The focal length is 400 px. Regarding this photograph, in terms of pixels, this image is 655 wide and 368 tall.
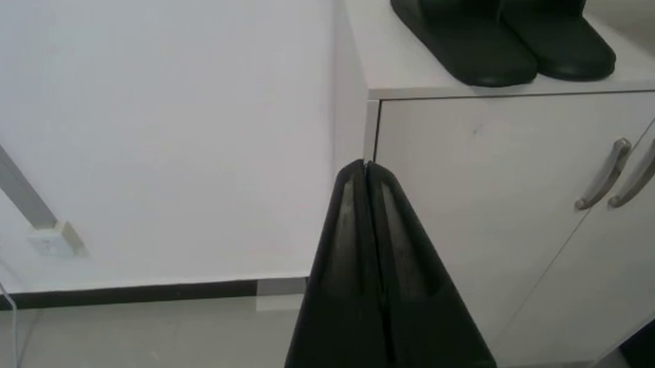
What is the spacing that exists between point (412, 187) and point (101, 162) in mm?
537

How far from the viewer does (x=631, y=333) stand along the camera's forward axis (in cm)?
66.2

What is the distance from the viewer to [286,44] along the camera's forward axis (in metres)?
0.543

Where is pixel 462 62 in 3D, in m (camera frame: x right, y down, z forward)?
(0.097, -0.087, 0.286)

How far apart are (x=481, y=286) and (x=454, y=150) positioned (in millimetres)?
250

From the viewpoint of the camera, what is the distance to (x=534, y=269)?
48.4 centimetres

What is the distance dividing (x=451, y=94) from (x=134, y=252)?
747 mm

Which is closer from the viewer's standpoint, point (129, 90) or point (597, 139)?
point (597, 139)

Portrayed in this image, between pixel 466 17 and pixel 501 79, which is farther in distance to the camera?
pixel 466 17

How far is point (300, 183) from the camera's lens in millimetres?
714

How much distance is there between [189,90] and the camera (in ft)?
1.897

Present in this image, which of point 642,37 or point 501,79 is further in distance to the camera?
point 642,37

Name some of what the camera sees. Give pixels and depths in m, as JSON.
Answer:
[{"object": "black slippers", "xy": [505, 22], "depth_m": 0.340}]

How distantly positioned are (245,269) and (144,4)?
0.573m

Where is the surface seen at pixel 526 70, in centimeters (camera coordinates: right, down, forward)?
(14.3, -8.2, 28.4)

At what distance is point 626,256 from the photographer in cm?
48.6

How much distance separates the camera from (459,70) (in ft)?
0.935

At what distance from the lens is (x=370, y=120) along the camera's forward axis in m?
0.298
